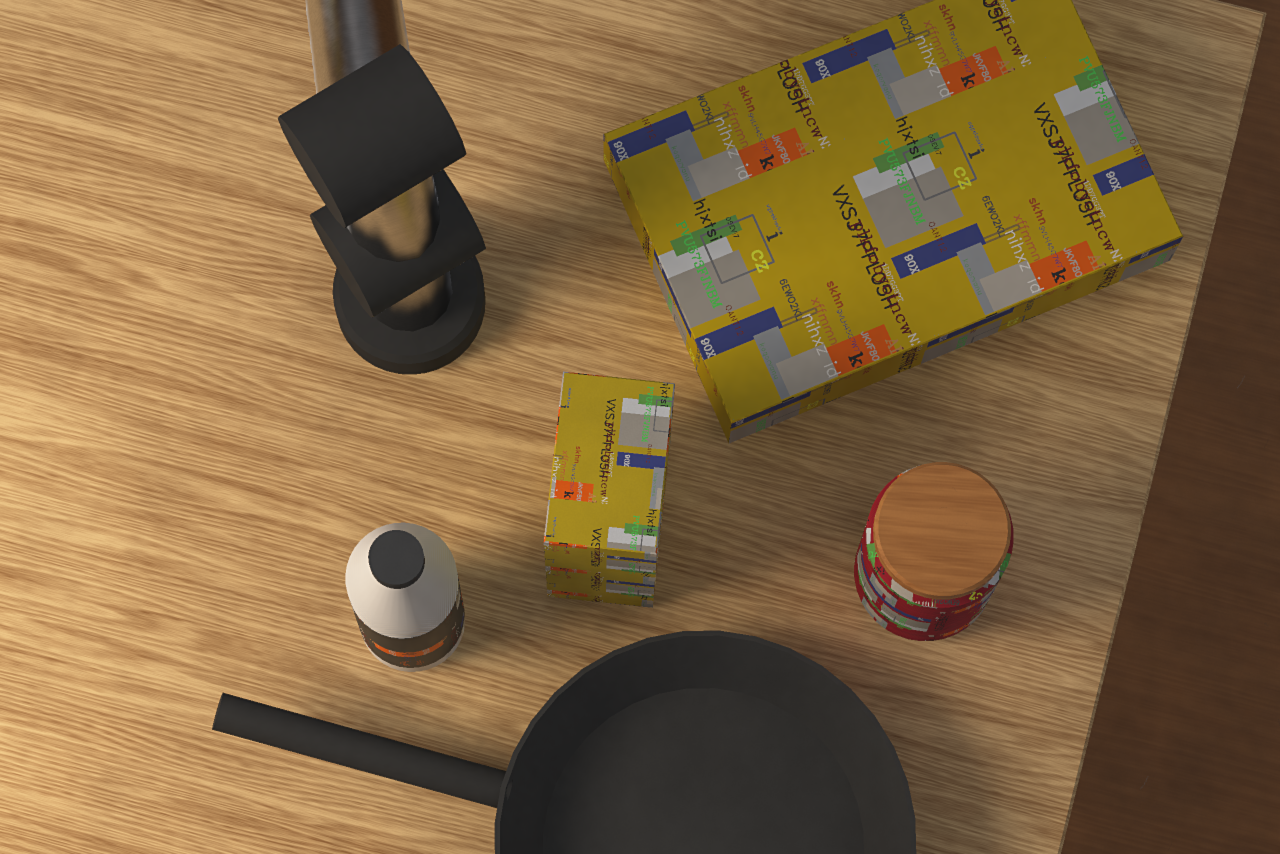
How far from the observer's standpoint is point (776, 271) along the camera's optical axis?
2.30m

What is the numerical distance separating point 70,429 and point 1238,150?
1.14 m

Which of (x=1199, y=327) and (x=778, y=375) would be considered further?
(x=1199, y=327)

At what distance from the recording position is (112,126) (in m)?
2.38

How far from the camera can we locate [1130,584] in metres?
3.03

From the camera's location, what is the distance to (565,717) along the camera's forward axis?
2270mm

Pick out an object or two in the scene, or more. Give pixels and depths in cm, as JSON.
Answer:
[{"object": "jar", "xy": [933, 551], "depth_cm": 218.4}]

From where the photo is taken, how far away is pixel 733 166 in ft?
7.60

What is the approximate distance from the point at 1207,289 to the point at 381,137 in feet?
3.96

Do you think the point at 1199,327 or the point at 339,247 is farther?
the point at 1199,327

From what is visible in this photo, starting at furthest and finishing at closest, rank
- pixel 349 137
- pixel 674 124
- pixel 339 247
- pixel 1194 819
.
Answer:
1. pixel 1194 819
2. pixel 674 124
3. pixel 339 247
4. pixel 349 137

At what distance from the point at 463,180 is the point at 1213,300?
2.958 feet

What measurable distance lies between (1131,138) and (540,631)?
453 mm

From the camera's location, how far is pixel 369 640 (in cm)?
225.0

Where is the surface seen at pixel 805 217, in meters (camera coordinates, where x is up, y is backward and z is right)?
(0.123, -2.311, 0.097)

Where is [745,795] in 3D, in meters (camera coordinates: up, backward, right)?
(-0.214, -2.286, 0.061)

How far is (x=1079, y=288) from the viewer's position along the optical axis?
2330 mm

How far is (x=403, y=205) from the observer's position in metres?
2.09
